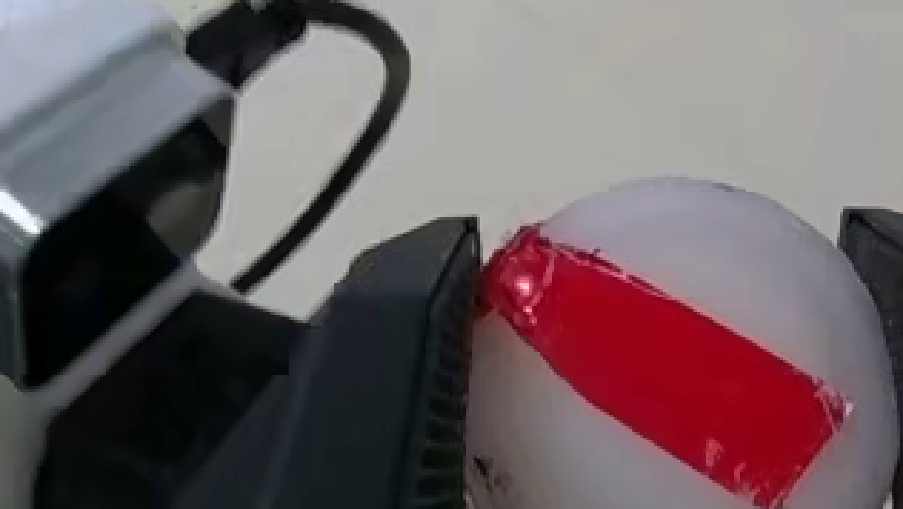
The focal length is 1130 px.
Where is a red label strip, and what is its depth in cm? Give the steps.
Pixel: (661, 367)
Opposite edges: (491, 262), (812, 459)
Apparent size = √((812 − 491)² + (459 − 262)²) = 377 px
Physical size ≈ 2.9 cm
Distance = focal length × physical size ÷ apparent size = 1130 × 2.9 ÷ 377 = 8.7 cm
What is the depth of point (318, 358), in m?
0.074
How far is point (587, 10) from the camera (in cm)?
58.2
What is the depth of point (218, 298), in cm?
20.0
